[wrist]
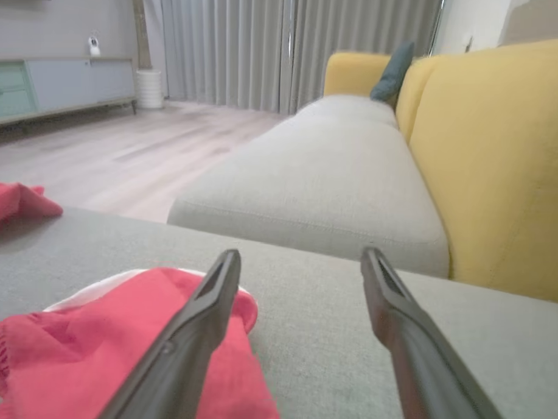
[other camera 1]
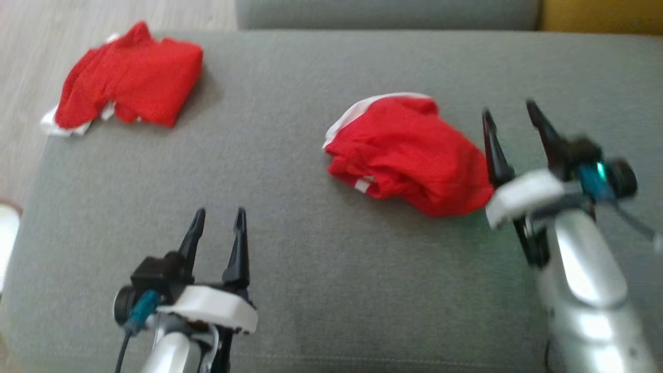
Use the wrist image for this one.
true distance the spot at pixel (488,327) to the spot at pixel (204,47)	13.6 ft
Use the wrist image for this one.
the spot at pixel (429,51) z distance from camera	10.4 ft
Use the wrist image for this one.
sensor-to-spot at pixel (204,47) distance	12.3 ft
